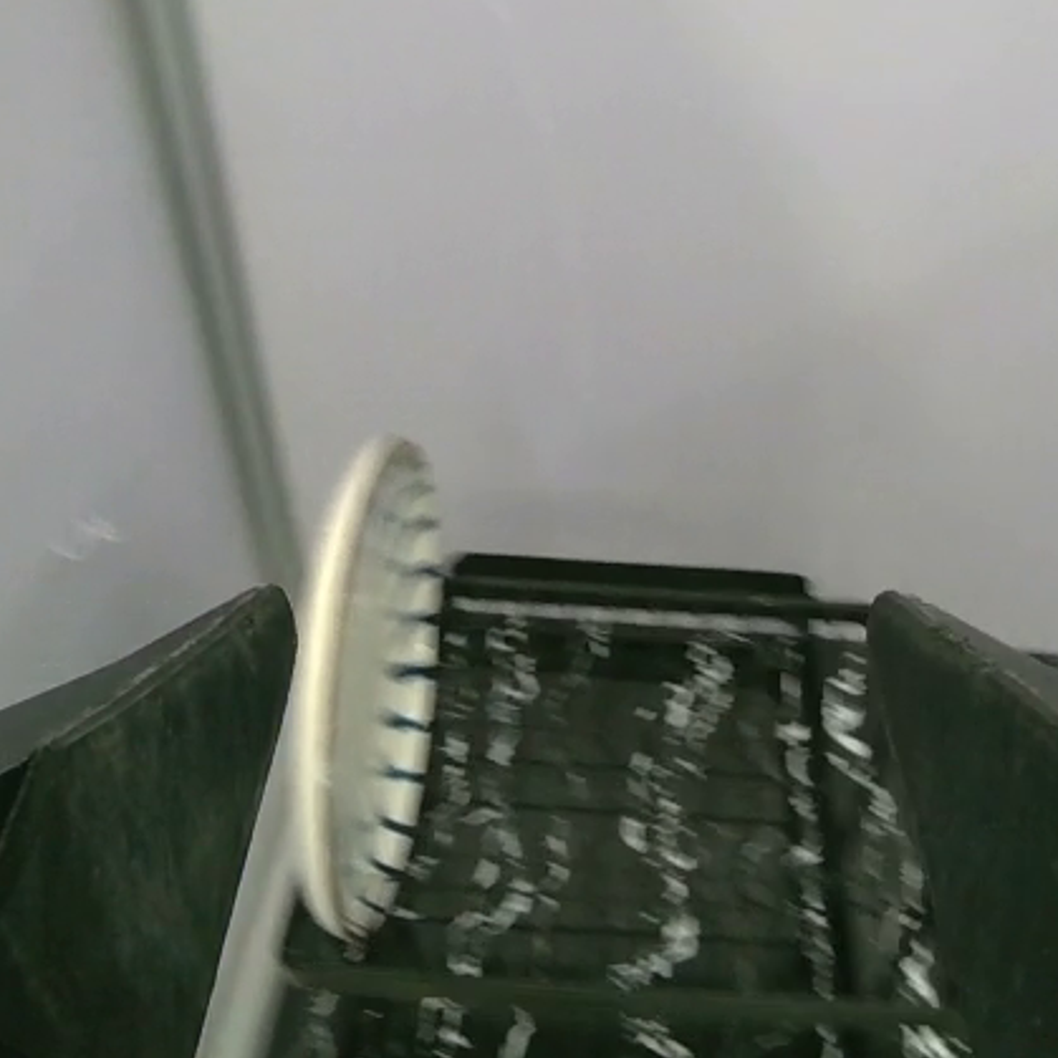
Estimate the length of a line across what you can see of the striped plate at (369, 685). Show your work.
Physical size ≈ 18.3 cm
Edge pixels: (335, 934), (394, 438)
Size in pixels = √((394 - 335)² + (934 - 438)²) = 499 px
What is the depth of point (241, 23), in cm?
51.4
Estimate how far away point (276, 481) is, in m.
0.72
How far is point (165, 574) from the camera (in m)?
0.59
